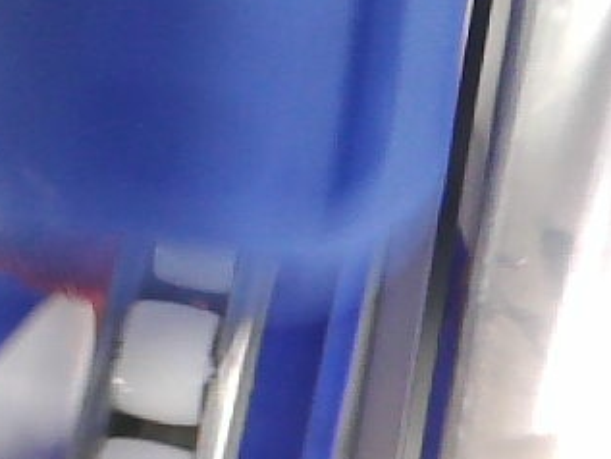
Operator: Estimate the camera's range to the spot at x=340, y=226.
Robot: 7.7 in
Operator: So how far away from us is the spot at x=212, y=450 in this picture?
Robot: 8.8 in
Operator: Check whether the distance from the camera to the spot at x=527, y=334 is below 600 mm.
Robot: Yes
